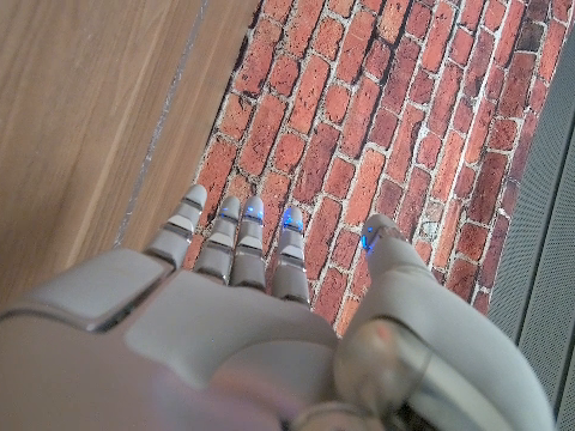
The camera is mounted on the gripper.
<question>Let me know the depth of the spot at <210, 24>.</question>
<answer>14.8 inches.</answer>
<question>Let me know the depth of the spot at <332, 56>.</question>
<answer>25.8 inches.</answer>
<question>Let me know the depth of the spot at <385, 28>.</question>
<answer>27.2 inches.</answer>
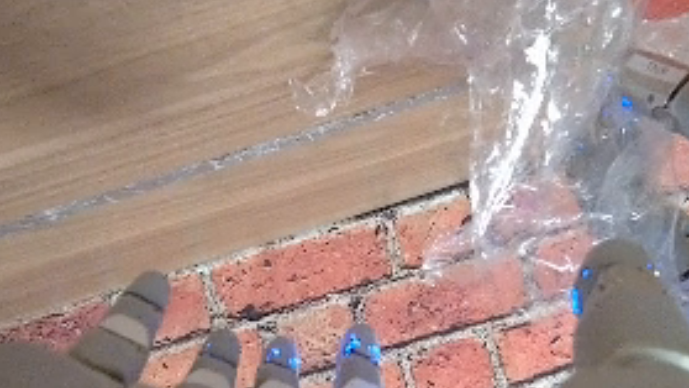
<question>Let me know the depth of the spot at <221, 70>.</question>
<answer>9.3 inches.</answer>
<question>Let me know the depth of the spot at <416, 384>.</question>
<answer>21.8 inches.</answer>
<question>Let me know the depth of the spot at <141, 206>.</question>
<answer>13.9 inches.</answer>
